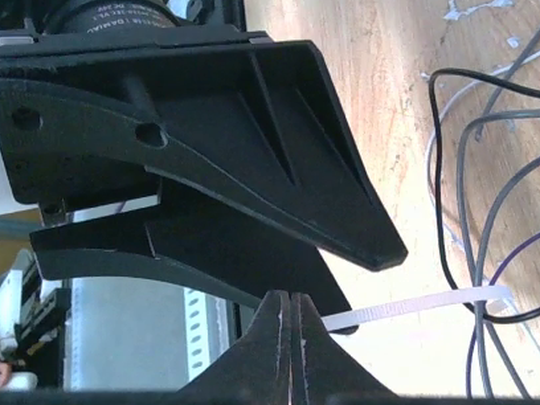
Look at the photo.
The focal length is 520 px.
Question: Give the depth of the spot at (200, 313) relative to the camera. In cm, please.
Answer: 44.8 centimetres.

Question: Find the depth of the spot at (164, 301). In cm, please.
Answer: 52.0 centimetres.

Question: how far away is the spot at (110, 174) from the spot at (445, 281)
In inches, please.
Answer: 6.4 inches.

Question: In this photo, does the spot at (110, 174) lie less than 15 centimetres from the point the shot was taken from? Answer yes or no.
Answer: No.

